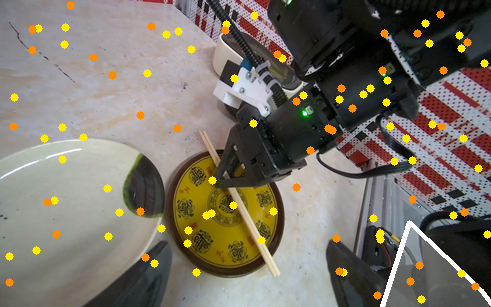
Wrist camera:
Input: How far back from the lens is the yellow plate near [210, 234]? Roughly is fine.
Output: About 20 centimeters.
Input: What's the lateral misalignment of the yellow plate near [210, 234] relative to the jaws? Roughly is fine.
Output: That's 4 centimeters to the left.
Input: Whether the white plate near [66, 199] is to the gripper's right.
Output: no
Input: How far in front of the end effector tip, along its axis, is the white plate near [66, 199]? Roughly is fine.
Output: 7 centimeters in the pointing direction.
